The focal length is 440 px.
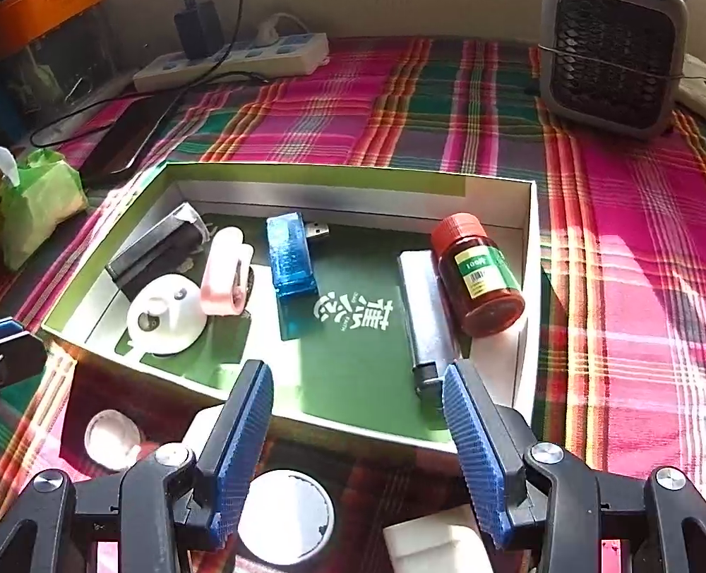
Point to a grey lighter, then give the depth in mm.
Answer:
(423, 321), 197 mm

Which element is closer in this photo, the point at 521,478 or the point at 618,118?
the point at 521,478

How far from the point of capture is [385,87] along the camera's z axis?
381mm

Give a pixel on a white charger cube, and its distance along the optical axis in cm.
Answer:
[440, 571], 12.2 cm

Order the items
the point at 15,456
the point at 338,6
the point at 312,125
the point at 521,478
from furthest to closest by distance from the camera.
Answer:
the point at 338,6 → the point at 312,125 → the point at 15,456 → the point at 521,478

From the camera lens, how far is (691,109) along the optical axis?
311mm

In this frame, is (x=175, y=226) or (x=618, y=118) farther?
(x=618, y=118)

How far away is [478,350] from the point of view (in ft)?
0.640

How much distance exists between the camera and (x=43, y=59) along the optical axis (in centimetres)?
44.3

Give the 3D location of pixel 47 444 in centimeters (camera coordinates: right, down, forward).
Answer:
(-17.0, 9.1, 18.7)

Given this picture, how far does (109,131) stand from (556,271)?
0.444m

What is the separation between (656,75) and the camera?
23.3 cm

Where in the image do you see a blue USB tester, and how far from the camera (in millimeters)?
(291, 254), 229 millimeters

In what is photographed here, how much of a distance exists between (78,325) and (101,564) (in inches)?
5.40

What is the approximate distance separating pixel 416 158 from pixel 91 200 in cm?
28.0

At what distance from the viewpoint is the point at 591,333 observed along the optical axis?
0.192 m

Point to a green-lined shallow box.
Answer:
(527, 240)

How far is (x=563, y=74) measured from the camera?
281 mm

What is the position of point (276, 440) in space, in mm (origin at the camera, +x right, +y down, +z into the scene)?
(-34, 68, 181)

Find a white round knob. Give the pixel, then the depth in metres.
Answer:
(285, 515), 0.132 metres

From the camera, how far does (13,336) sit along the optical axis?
137mm

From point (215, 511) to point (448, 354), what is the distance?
0.432 ft

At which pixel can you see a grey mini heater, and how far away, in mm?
(612, 53), 245 mm
